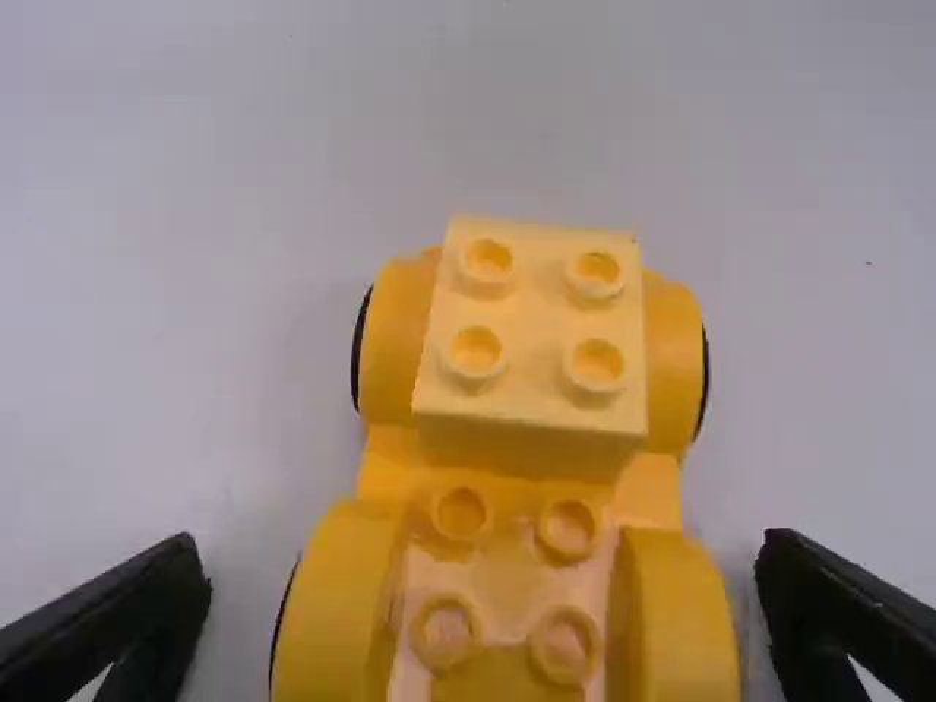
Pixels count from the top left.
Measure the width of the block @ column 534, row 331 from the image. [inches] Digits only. 1.2
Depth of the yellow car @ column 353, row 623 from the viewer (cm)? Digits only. 6.7
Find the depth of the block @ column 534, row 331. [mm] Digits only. 83
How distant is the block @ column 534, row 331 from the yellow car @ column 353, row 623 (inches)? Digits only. 1.8
